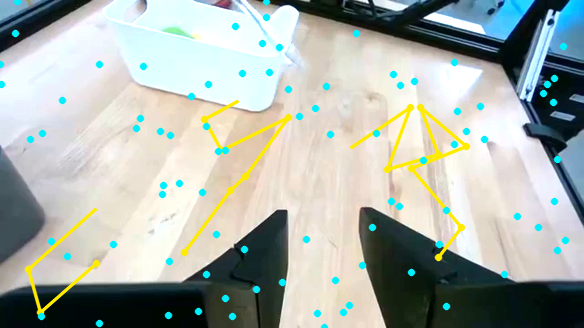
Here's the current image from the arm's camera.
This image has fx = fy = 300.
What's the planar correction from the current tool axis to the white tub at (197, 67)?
11.8 centimetres left, then 4.7 centimetres up.
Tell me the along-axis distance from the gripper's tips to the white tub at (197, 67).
About 24.6 centimetres.
